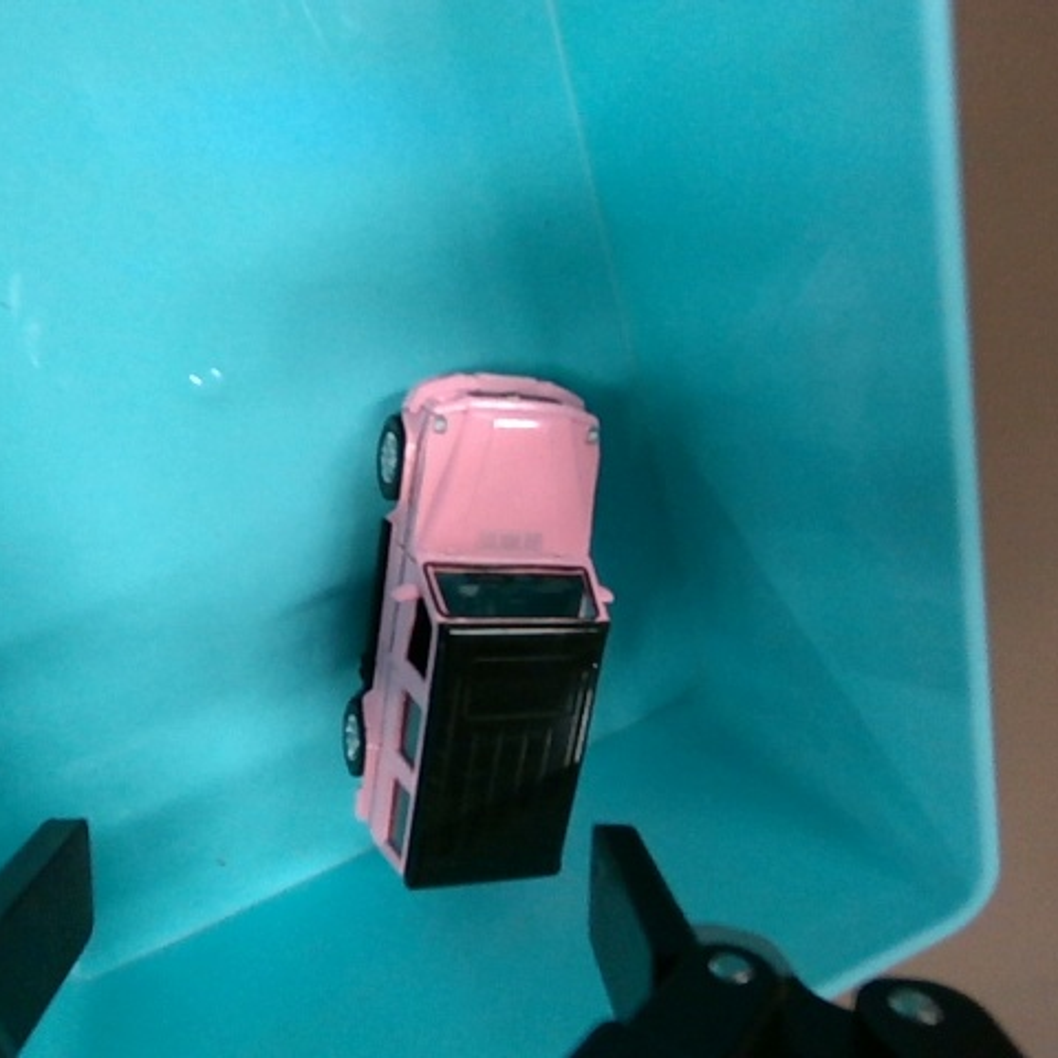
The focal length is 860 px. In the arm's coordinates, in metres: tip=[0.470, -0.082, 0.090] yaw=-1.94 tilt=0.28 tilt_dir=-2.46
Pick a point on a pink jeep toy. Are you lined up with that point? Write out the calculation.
Pink jeep toy: pixel (468, 717)
Going straight down, the gripper lands at: (292, 667)
Gap right in the image: about 0.033 m
Gap up in the image: about 0.009 m (measured parallel to the ground, though from here the point appears below the landing spot)
Image right, in the arm's axes = (cos(yaw), sin(yaw)) = (cos(-1.94), sin(-1.94)) = (-0.361, -0.933)
Image up, in the arm's axes = (-sin(yaw), cos(yaw)) = (0.933, -0.361)
Move = gap right * image right + gap up * image up = 0.033 * (-0.361, -0.933) + 0.009 * (0.933, -0.361) = (-0.004, -0.034) m
New position = tip + move = (0.470, -0.082) + (-0.004, -0.034) = (0.466, -0.116) m
Length of the move = sqrt((-0.004)^2 + (-0.034)^2) = 0.034 m
Lined up (within 0.02 m)? 0.034 >= 0.02, so no
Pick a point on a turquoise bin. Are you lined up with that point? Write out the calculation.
Turquoise bin: pixel (76, 296)
Going straight down, the gripper lands at: (292, 667)
Gap right in the image: about -0.049 m
Gap up in the image: about 0.103 m
Image right, in the arm's axes = (cos(yaw), sin(yaw)) = (cos(-1.94), sin(-1.94)) = (-0.361, -0.933)
Image up, in the arm's axes = (-sin(yaw), cos(yaw)) = (0.933, -0.361)
Move = gap right * image right + gap up * image up = -0.049 * (-0.361, -0.933) + 0.103 * (0.933, -0.361) = (0.114, 0.009) m
New position = tip + move = (0.470, -0.082) + (0.114, 0.009) = (0.584, -0.073) m
Length of the move = sqrt(0.114^2 + 0.009^2) = 0.114 m
Lined up (within 0.02 m)? 0.114 >= 0.02, so no
